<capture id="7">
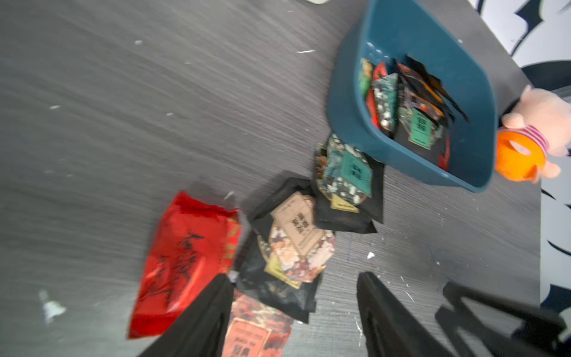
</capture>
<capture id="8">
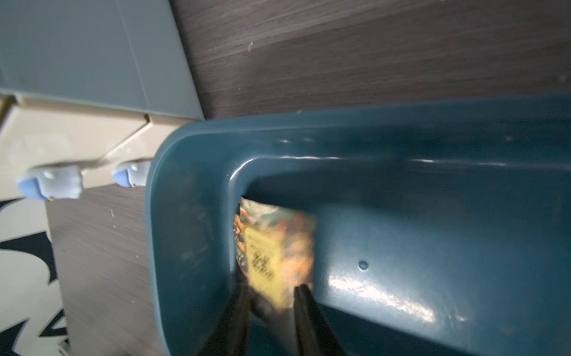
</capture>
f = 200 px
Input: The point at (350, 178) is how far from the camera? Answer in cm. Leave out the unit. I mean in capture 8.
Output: 12.4
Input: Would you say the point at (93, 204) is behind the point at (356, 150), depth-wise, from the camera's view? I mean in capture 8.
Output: Yes.
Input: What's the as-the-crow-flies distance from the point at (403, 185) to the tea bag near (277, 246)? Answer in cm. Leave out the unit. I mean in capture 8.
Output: 7.8
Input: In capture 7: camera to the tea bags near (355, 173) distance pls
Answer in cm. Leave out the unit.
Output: 22.4
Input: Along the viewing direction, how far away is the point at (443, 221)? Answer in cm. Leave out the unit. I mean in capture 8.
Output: 10.8
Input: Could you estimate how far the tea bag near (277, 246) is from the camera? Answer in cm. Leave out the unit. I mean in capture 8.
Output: 11.4
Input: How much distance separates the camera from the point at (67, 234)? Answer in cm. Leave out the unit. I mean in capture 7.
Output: 13.5
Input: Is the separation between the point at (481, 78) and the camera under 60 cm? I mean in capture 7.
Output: Yes.
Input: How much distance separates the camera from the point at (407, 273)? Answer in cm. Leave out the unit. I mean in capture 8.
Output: 11.9
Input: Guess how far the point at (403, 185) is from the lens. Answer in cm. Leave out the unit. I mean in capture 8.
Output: 11.3
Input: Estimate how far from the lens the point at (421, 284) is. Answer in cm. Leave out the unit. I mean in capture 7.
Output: 28.2
